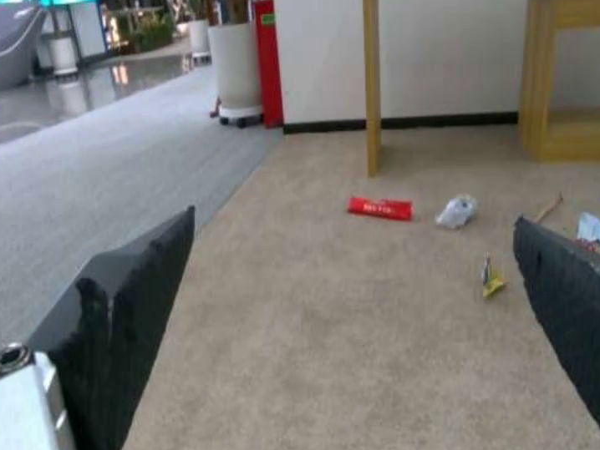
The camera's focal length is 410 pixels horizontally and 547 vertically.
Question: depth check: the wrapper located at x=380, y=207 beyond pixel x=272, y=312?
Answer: yes

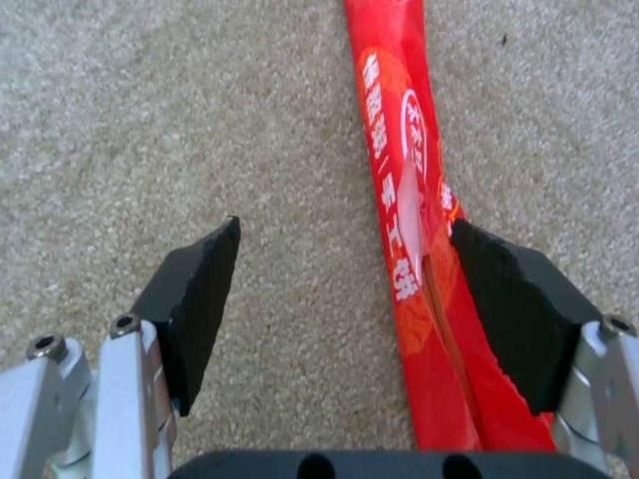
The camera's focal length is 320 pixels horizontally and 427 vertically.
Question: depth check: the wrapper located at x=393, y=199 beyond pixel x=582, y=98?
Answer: no

